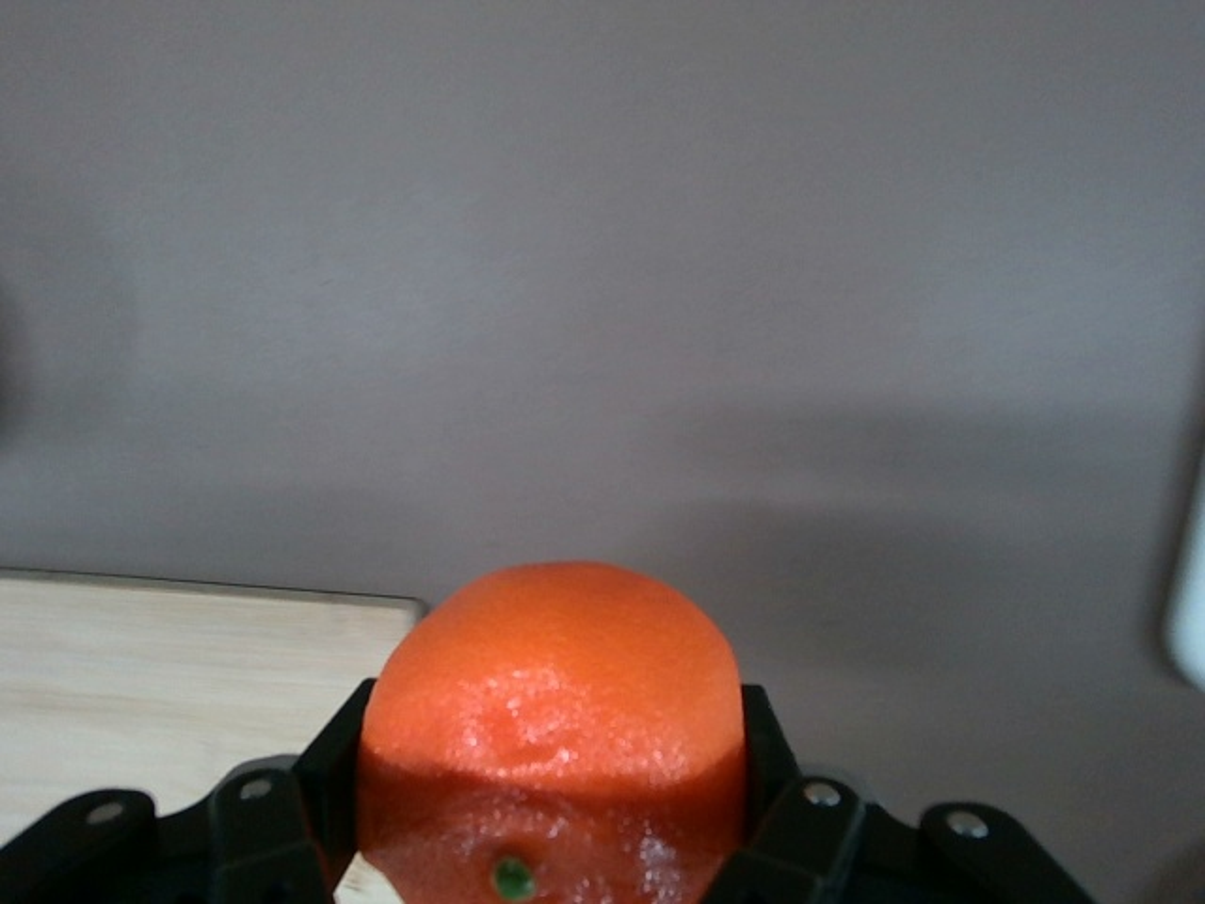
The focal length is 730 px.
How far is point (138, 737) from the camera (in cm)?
36.1
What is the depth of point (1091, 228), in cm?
32.4
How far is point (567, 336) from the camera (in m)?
0.339
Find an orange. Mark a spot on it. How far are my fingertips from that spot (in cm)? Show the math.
Where the fingertips would meet: pixel (562, 736), depth ≈ 16.4 cm
Orange: pixel (554, 733), depth ≈ 11.4 cm
Ahead = object depth − fingertip depth = 11.4 − 16.4 = -5.0 cm
Right of the fingertips ≈ 0.2 cm
Down from the fingertips ≈ -1.9 cm
Straight-line distance = √(ahead² + right² + down²) = √((-5.0)² + 0.2² + (-1.9)²) = 5.4 cm
